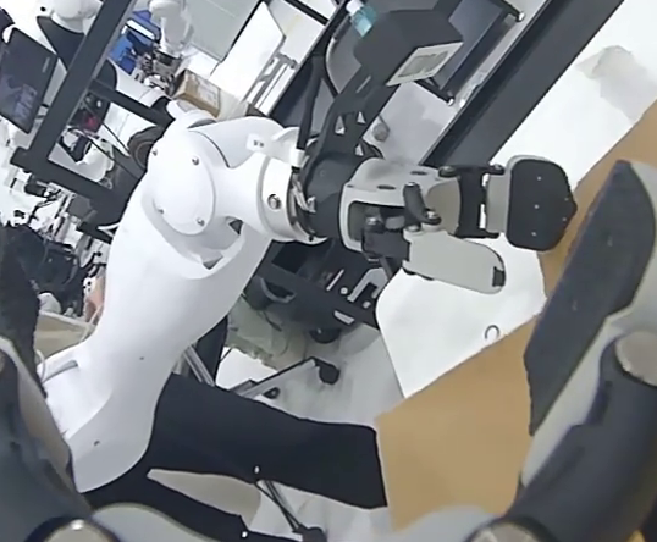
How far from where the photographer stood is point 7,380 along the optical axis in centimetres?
8.0

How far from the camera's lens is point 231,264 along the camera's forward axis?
443 mm

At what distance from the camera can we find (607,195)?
0.094m

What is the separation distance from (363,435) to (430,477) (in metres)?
0.965

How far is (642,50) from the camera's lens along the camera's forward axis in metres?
0.526

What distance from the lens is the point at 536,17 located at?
1073mm

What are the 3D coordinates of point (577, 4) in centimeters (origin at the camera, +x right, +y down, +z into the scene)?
(45.2, -46.2, 98.6)

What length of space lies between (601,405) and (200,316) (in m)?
0.417

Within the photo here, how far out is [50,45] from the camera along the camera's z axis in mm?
1411

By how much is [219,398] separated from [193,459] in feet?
0.323

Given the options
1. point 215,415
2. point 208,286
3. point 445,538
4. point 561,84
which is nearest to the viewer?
point 445,538

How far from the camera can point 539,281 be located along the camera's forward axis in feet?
1.861

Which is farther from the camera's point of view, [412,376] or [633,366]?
[412,376]

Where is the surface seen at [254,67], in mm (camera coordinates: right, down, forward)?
(-236, -610, 1789)

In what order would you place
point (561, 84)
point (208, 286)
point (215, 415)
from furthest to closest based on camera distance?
point (215, 415)
point (561, 84)
point (208, 286)

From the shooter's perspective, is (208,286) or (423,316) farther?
(423,316)

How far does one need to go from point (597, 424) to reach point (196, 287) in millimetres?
396

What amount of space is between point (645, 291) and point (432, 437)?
0.272 m

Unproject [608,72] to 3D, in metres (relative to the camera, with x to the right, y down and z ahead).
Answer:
(0.280, -0.187, 0.556)

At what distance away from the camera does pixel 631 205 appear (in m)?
0.088

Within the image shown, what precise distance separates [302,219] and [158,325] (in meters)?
0.161

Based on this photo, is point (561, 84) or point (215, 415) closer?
point (561, 84)

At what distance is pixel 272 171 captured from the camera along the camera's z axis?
0.376 meters
